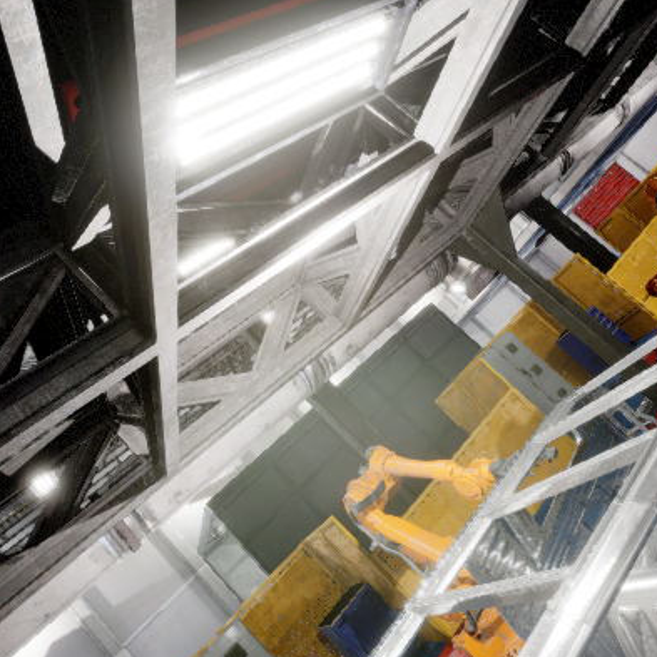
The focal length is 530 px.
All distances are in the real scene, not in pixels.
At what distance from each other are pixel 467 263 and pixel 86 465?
4294 millimetres

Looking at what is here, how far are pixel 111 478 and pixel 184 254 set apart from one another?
69.4 feet

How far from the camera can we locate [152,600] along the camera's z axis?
2030 centimetres

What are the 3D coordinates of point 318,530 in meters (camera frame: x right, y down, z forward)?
(-0.16, 3.16, 8.15)

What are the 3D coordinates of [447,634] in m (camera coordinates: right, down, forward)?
(1.60, 4.13, 6.98)

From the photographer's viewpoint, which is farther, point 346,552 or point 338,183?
point 346,552

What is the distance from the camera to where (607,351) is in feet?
17.8

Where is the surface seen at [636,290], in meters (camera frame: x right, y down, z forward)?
(6.58, -0.79, 11.47)

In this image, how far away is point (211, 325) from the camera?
14.9 feet

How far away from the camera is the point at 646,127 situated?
27.7 meters

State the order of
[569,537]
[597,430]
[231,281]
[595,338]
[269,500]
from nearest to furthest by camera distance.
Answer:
[231,281], [569,537], [597,430], [595,338], [269,500]

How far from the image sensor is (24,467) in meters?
3.66

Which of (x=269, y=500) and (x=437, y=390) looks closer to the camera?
(x=269, y=500)

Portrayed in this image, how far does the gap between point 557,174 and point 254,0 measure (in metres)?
5.97

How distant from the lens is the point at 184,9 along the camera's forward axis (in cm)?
218

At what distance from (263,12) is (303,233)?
0.94 m

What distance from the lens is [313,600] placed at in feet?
28.4

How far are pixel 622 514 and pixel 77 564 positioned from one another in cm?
342

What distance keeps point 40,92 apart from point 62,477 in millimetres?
2791

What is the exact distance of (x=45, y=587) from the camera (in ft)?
11.2

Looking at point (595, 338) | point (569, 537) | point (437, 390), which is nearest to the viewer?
point (569, 537)

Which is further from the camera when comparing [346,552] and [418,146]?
[346,552]

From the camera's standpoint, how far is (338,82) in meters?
2.73
